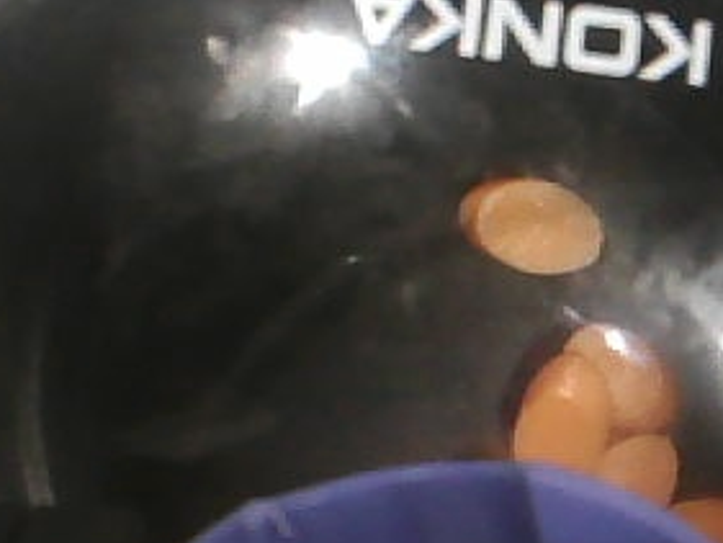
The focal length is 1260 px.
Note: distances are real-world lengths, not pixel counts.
* **straight-line distance point (88, 27) to point (616, 482):** 99mm.
* **point (616, 482) distance to camera:** 188mm.
* **point (623, 356) / point (544, 212) distance:** 25mm.
* **lens-to-point (88, 27) distance:** 168mm.
* **point (446, 495) camera depth:** 84mm.
